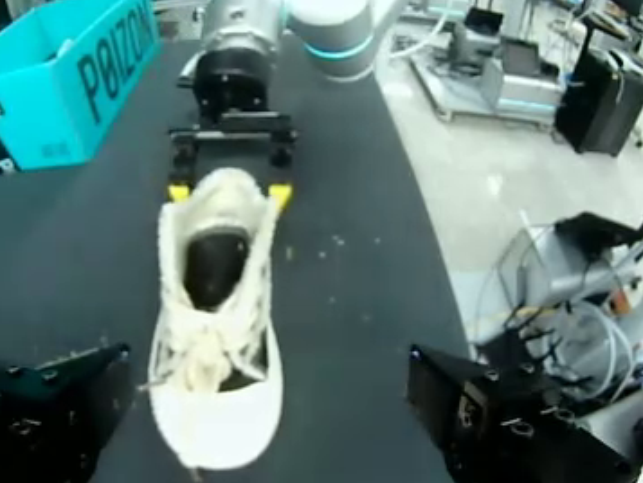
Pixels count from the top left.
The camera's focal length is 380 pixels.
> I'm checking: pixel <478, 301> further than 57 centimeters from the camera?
yes
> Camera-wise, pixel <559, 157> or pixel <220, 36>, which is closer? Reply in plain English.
Pixel <220, 36> is nearer the lens.
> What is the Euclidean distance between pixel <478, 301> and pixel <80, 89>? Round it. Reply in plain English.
114 centimeters or so.
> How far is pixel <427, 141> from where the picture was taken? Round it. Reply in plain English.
Its depth is about 175 centimeters.
